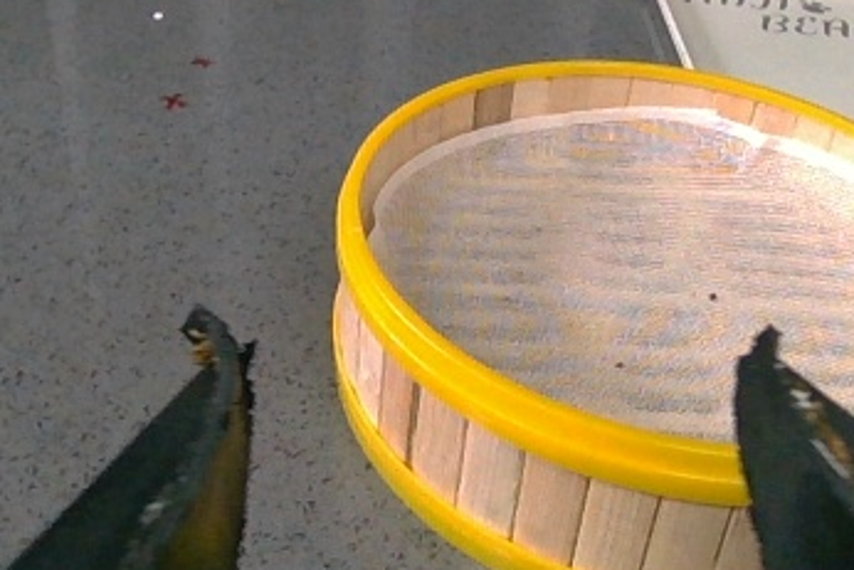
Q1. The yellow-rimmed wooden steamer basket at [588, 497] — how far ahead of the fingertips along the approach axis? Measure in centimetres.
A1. 9.8 cm

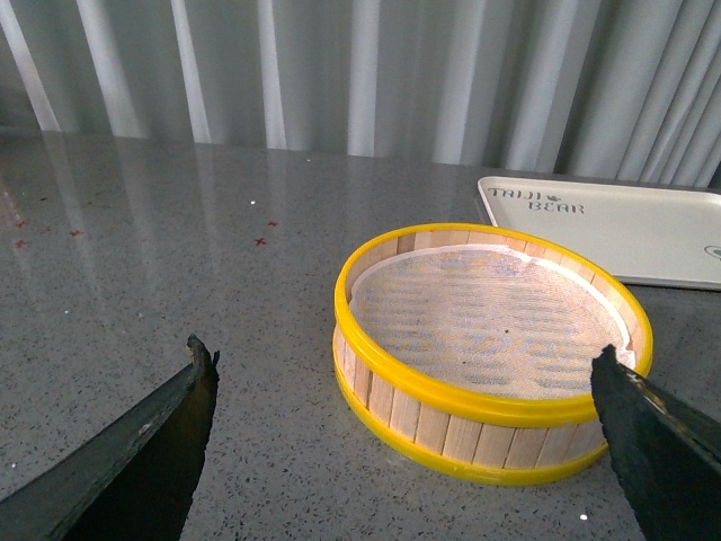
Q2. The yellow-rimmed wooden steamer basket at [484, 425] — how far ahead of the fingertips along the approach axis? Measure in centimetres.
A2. 9.3 cm

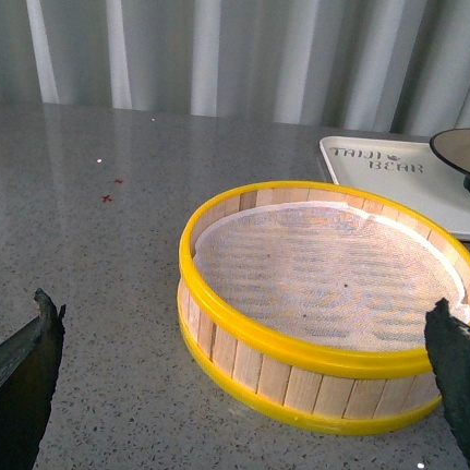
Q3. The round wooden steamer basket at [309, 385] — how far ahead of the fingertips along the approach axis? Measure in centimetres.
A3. 9.4 cm

